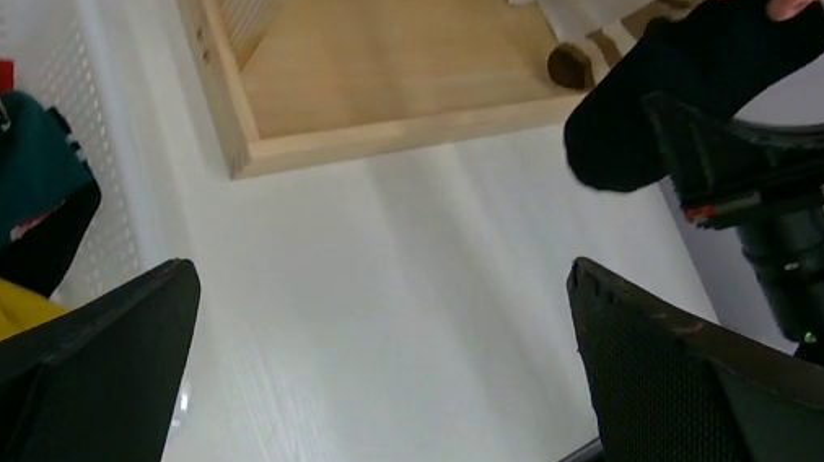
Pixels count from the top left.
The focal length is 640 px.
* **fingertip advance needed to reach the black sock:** 0.275 meters
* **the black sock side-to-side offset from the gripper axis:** 0.235 meters to the right
